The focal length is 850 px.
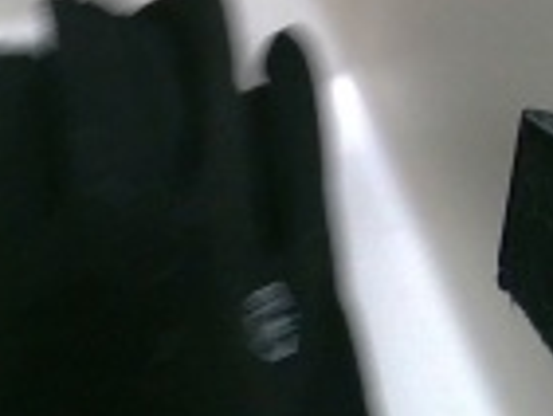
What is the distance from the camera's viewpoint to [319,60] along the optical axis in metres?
0.27

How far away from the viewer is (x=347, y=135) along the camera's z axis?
0.27 meters

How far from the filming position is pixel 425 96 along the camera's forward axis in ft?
0.81

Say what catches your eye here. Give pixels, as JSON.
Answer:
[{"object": "glove", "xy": [162, 292]}]

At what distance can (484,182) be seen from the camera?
24.1 centimetres

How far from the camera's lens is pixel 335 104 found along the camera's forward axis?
0.27 metres

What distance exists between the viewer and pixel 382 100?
0.874 feet

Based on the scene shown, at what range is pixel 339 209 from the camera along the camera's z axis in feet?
0.86
